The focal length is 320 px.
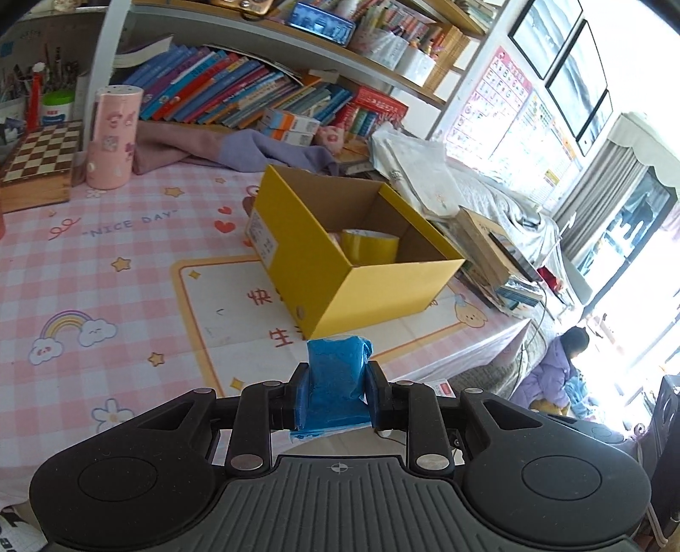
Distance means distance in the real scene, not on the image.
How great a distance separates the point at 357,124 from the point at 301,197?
611mm

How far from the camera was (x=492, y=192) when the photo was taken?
5.468 feet

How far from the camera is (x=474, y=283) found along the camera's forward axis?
0.688 m

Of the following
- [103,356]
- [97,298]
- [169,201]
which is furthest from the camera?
[169,201]

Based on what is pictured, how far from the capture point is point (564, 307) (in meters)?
2.073

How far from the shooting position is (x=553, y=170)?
223.1cm

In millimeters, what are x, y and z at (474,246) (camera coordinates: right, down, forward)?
(316, -112, 706)

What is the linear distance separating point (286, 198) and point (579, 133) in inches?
117.24

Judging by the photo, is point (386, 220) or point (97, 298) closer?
point (97, 298)

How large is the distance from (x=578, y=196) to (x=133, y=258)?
4.030 meters

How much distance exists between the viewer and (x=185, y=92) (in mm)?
553

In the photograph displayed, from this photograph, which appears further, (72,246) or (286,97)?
(286,97)

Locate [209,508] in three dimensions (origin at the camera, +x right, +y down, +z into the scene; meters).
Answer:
(-0.025, 0.040, 0.045)

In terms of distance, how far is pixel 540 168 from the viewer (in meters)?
2.080

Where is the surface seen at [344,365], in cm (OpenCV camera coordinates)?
(0.1, 3.1, 13.5)

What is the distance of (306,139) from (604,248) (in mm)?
4134

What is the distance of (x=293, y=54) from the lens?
2.346 ft

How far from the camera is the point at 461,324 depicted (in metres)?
0.553

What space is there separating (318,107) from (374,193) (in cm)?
40.8

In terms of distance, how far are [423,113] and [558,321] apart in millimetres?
1762

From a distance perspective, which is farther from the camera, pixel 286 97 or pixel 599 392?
pixel 599 392

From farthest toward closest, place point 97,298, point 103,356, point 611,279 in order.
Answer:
1. point 611,279
2. point 97,298
3. point 103,356

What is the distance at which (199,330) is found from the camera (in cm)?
31.5
